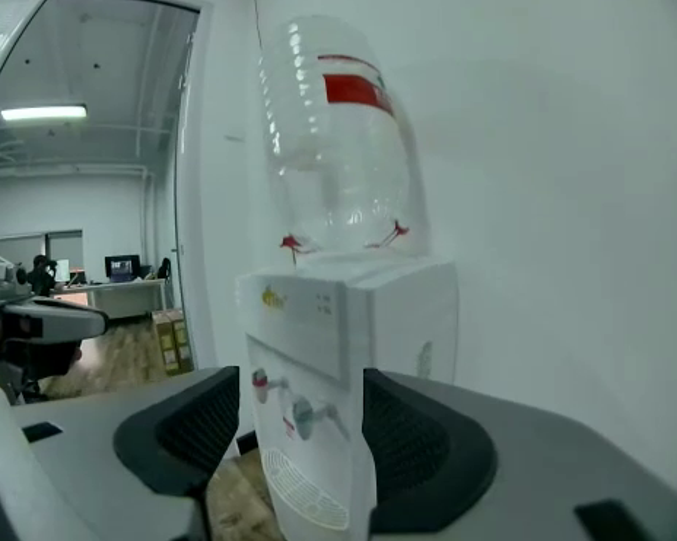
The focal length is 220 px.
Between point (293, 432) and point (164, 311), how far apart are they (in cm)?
219.3

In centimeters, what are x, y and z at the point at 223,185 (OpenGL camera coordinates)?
(-44.8, 34.1, -76.7)

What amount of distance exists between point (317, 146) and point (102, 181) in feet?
15.561

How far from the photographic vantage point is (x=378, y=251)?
1.088ft

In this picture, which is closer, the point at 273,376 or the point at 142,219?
the point at 273,376

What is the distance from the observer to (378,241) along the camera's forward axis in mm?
334

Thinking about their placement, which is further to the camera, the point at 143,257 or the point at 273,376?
the point at 143,257

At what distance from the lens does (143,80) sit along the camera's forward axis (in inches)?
61.14

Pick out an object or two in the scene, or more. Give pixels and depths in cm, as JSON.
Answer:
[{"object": "dispenser", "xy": [320, 388], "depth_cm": 28.1}]

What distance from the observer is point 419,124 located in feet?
1.301

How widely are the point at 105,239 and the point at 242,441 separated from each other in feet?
13.490

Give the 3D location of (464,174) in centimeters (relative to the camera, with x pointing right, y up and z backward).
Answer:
(23.2, 16.9, -36.3)

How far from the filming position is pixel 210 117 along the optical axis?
2.328ft

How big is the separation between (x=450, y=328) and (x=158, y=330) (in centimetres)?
194.2

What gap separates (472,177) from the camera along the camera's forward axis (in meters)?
0.356

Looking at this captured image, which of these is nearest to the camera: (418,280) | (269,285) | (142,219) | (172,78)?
(418,280)

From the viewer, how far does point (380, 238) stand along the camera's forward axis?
333 mm

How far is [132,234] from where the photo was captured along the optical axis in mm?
2820
